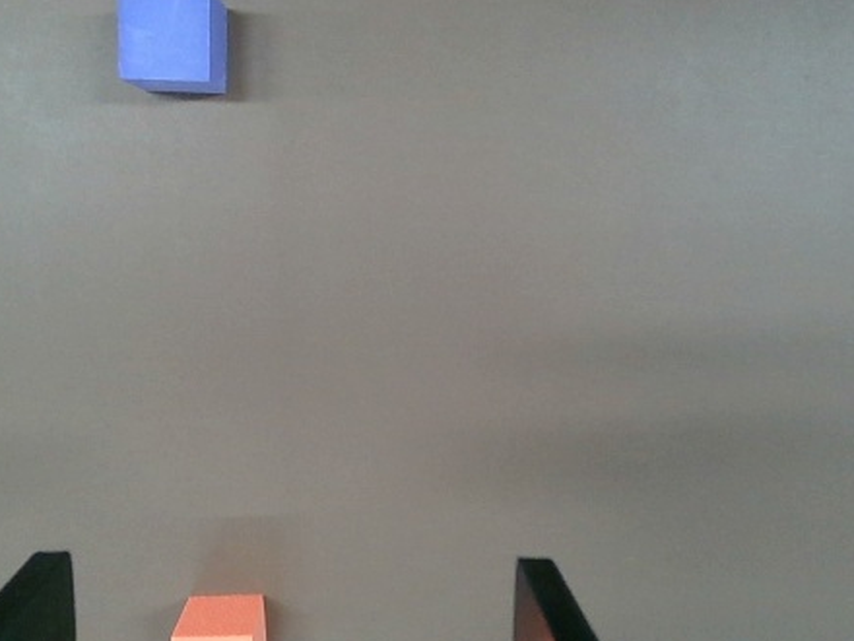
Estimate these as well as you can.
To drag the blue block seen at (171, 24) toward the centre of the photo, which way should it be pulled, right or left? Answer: Right.
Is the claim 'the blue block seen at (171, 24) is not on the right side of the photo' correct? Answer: Yes.
